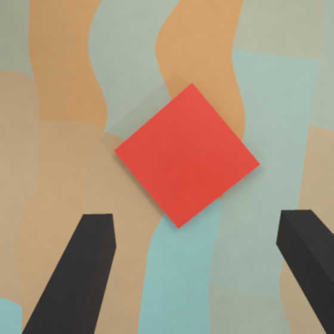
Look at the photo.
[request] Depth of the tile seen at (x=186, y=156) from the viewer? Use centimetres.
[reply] 19.5 centimetres
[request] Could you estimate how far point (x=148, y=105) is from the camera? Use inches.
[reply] 8.0 inches
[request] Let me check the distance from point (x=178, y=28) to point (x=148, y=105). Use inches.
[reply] 2.3 inches
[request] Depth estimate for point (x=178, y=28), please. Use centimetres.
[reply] 19.6 centimetres
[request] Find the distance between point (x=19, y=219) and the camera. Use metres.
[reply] 0.219 metres
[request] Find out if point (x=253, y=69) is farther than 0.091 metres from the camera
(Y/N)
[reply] Y
